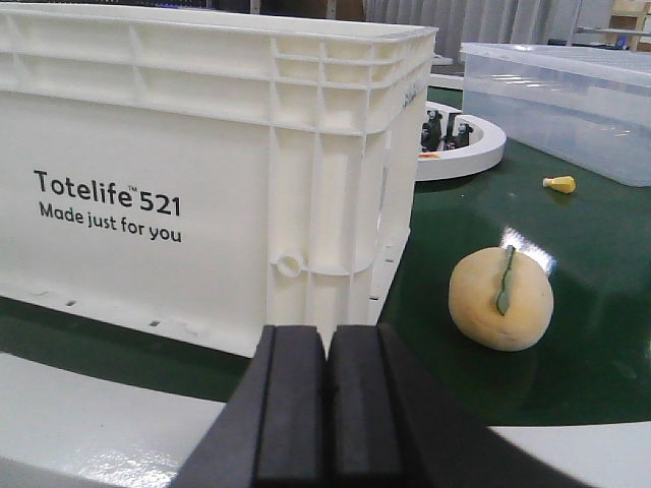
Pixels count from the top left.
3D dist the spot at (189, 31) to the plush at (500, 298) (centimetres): 27
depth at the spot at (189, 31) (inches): 12
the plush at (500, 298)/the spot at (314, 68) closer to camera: spot at (314, 68)
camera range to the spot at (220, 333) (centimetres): 37
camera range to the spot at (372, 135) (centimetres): 29
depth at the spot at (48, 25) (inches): 12
